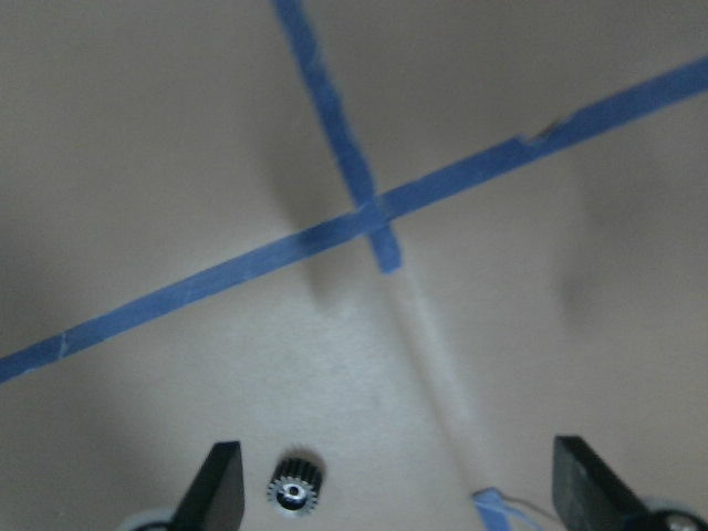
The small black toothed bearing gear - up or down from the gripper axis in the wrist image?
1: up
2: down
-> 2
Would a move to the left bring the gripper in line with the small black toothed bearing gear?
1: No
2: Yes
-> 2
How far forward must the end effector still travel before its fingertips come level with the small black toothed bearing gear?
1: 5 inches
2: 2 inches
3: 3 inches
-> 2
